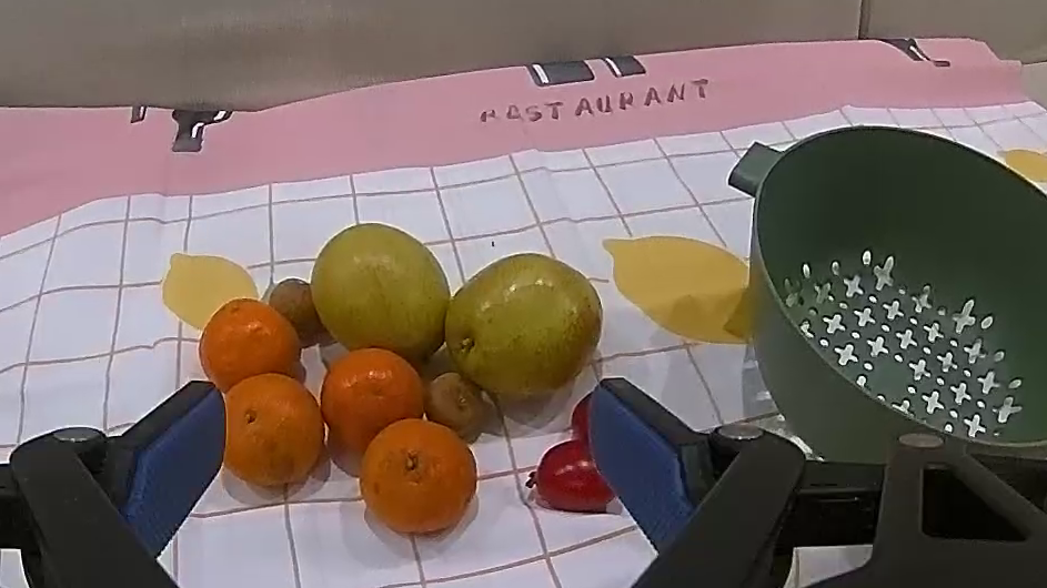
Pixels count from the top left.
Question: 0.02 m of clearance, enough for the orange at (416, 476)?
[1] No [2] Yes
Answer: 1

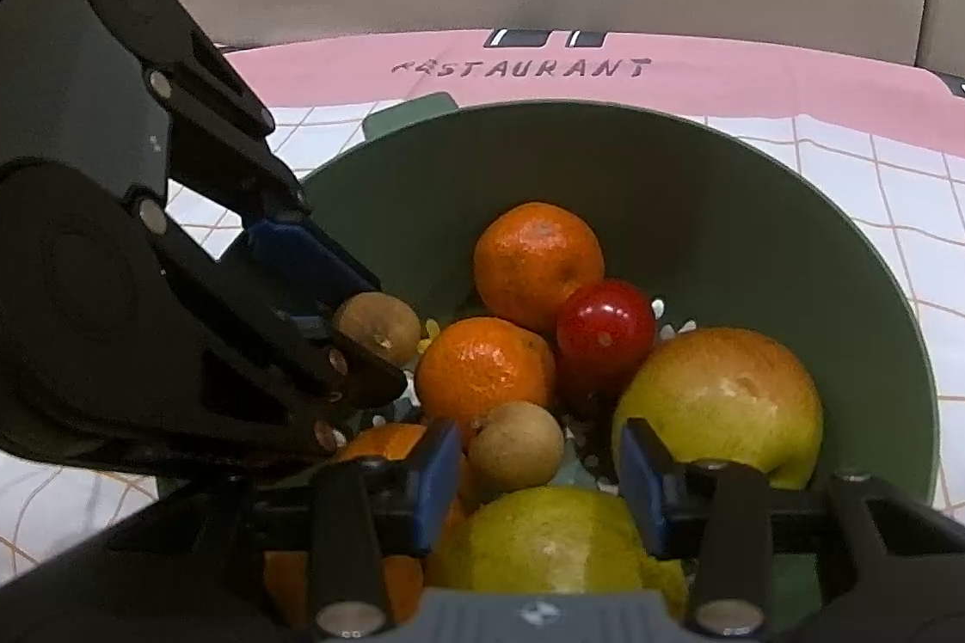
Question: 0.01 m of clearance, enough for the red fruit at (605, 324)?
[1] Yes [2] No
Answer: 2

